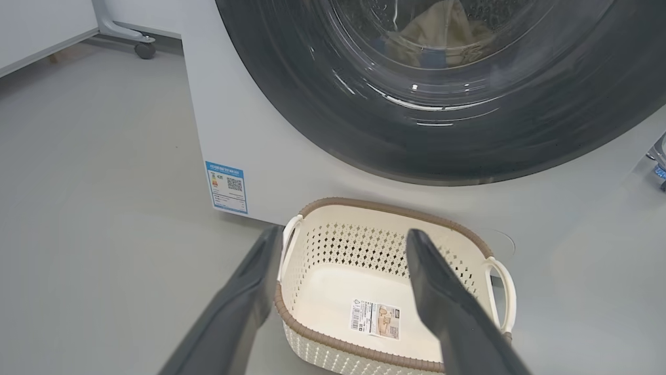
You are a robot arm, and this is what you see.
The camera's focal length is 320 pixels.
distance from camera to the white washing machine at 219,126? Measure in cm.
around 47 cm

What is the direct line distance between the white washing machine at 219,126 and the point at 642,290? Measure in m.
around 0.85 m

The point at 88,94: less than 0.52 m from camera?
nope

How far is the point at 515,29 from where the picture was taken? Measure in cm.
around 34 cm

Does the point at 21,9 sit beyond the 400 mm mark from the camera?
yep

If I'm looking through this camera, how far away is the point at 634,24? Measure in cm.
around 26 cm

